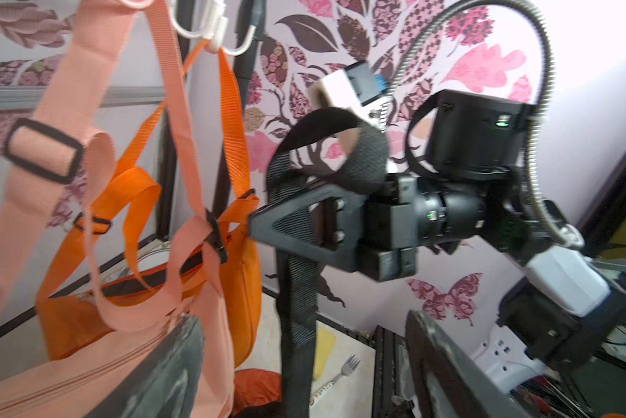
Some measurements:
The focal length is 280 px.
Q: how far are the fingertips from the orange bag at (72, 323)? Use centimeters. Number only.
35.2

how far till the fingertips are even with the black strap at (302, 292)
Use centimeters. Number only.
8.7

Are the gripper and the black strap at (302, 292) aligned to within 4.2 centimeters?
No

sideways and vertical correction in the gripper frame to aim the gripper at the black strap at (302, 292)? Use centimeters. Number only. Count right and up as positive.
[0.1, -8.1]

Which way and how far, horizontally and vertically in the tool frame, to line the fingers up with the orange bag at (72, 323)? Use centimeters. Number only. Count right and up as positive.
[-25.8, -19.2]

